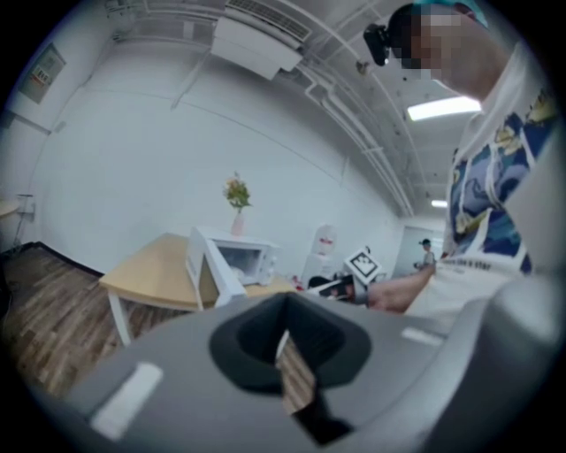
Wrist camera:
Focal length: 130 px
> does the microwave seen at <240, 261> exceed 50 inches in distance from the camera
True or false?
False.
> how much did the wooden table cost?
i can't tell what the table cost from a photo.
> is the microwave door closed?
no, it's open
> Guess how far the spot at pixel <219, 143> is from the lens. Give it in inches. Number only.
47
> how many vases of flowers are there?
just one
